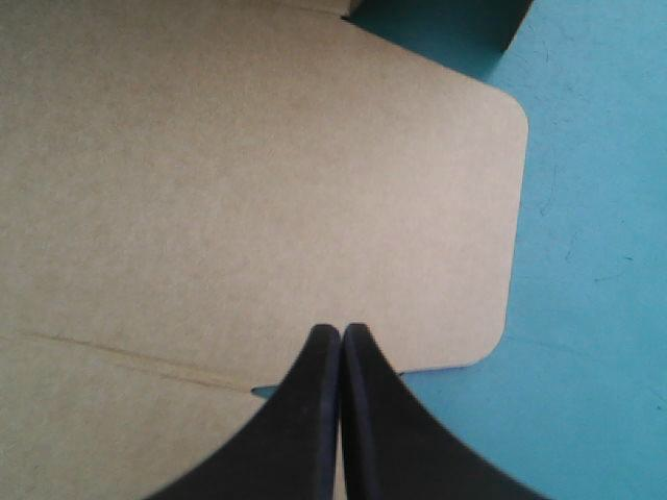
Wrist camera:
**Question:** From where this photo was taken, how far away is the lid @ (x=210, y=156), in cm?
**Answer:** approx. 23.7 centimetres

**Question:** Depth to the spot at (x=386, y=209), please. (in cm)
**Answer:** approx. 23.4 centimetres

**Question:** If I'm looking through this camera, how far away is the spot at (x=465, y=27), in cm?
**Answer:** approx. 26.2 centimetres

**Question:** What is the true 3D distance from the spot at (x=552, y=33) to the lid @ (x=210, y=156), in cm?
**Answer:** approx. 18.3 centimetres

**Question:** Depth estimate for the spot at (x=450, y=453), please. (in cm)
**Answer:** approx. 7.0 centimetres

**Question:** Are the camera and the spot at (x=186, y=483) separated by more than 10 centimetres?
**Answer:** no

